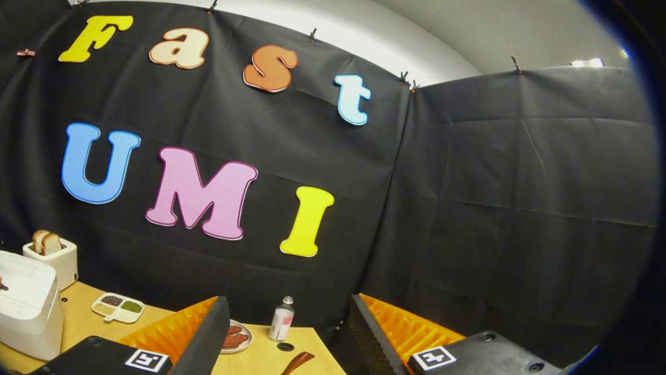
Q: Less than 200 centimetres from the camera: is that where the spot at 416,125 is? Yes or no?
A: yes
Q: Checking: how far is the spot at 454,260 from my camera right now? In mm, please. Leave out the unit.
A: 849
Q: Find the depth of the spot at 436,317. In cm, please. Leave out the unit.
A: 78.0
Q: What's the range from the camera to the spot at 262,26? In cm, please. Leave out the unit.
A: 89.0
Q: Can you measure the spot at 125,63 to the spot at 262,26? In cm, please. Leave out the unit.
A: 63.5
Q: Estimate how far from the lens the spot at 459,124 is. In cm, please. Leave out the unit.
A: 104.3
